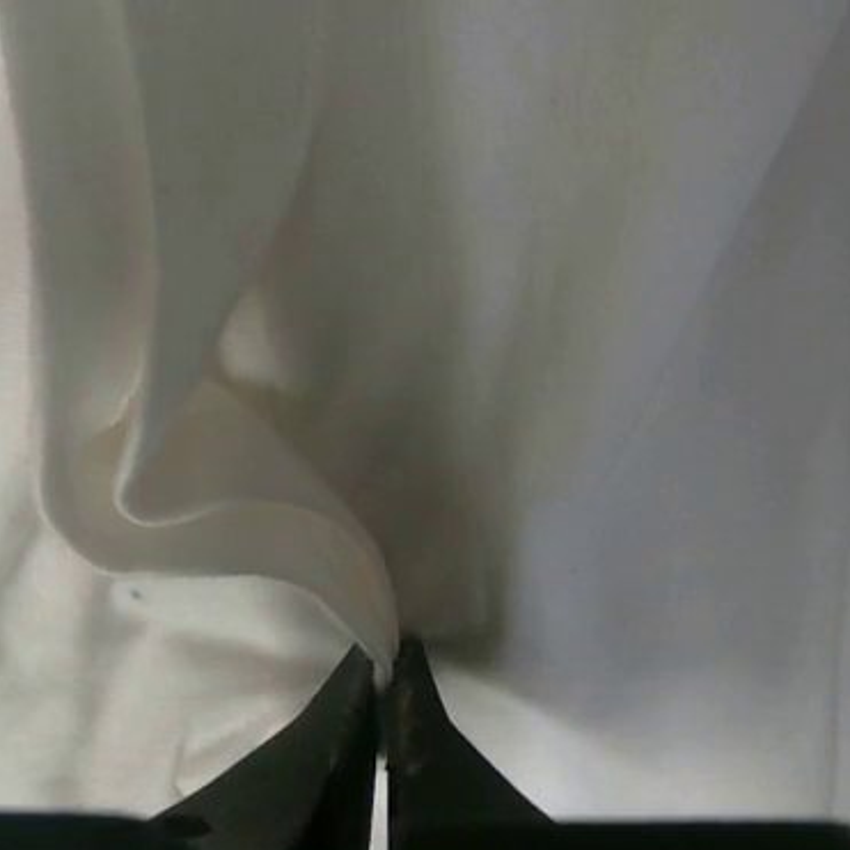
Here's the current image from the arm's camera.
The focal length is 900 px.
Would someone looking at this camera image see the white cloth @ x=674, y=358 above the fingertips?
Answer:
Yes
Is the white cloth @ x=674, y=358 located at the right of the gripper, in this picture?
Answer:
Yes
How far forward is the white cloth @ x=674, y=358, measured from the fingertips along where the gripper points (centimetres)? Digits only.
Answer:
0.9
